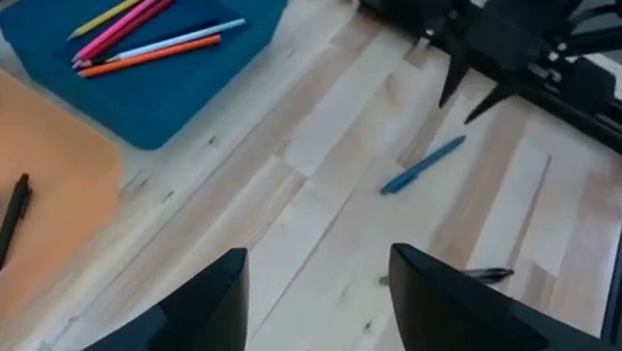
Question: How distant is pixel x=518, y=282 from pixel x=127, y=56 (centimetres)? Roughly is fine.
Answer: They're about 47 cm apart.

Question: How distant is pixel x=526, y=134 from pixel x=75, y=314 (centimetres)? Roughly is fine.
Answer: They're about 54 cm apart.

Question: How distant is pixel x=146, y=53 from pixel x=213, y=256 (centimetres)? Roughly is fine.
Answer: They're about 25 cm apart.

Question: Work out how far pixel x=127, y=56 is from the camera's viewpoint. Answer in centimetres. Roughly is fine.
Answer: 48 cm or so.

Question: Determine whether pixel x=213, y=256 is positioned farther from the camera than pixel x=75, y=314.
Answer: Yes.

